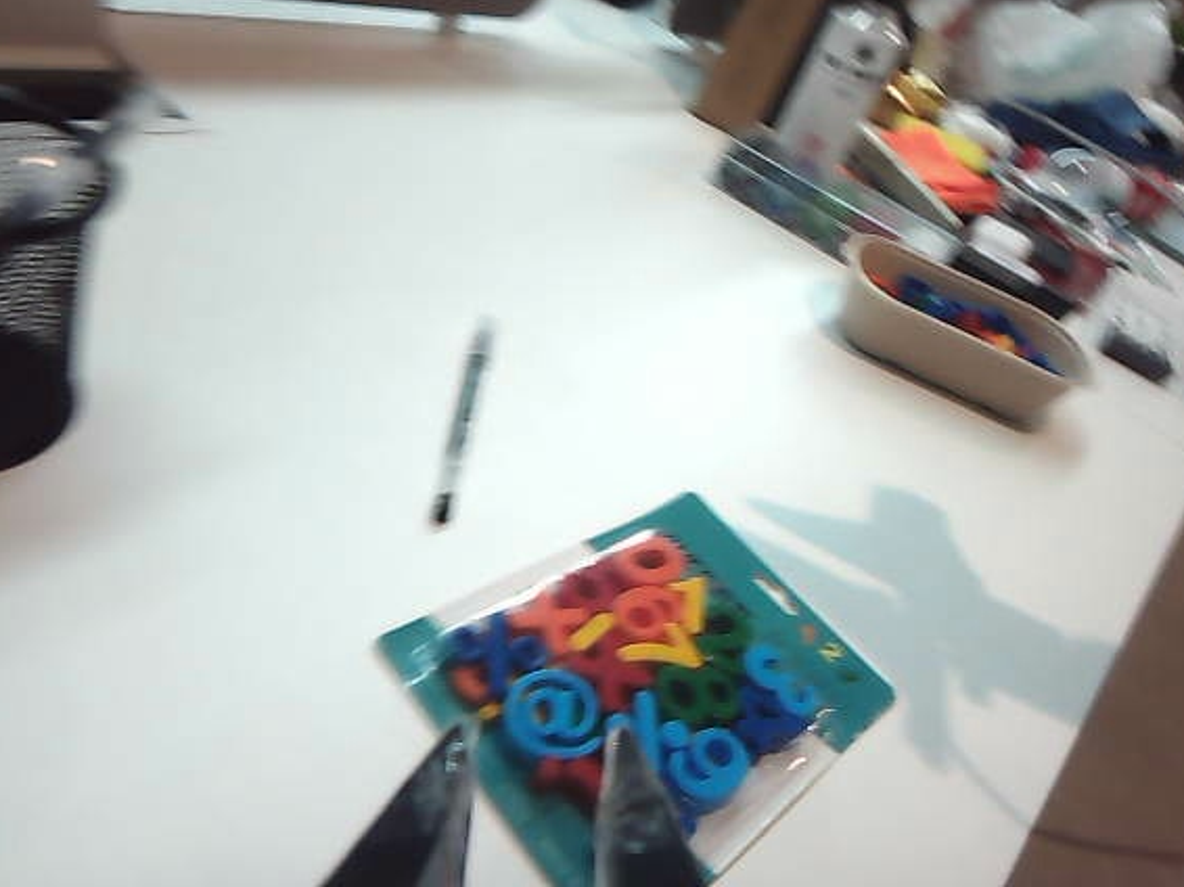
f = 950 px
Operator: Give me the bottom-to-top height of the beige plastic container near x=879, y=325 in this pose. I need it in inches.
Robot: 1.6 inches
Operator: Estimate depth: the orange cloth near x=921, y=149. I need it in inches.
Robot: 39.7 inches
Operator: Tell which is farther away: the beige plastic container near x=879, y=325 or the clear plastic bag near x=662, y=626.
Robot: The beige plastic container
